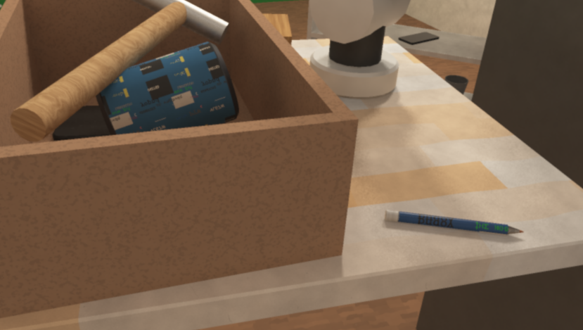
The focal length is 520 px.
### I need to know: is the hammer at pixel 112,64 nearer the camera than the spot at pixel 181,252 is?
no

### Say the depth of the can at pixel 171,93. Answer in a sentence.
The can at pixel 171,93 is at a depth of 43.1 cm.

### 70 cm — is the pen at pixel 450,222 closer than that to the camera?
yes

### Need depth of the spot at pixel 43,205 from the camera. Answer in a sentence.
The distance between the lens and the spot at pixel 43,205 is 31.0 cm.

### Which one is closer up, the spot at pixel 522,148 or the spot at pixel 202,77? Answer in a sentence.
In the comparison between the spot at pixel 522,148 and the spot at pixel 202,77, the closer to the camera is the spot at pixel 202,77.

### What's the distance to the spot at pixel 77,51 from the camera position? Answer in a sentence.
The distance from the camera to the spot at pixel 77,51 comes out to 62.3 cm.

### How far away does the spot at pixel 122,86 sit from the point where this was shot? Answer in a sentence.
Measured from the camera, the spot at pixel 122,86 is 42.8 cm away.

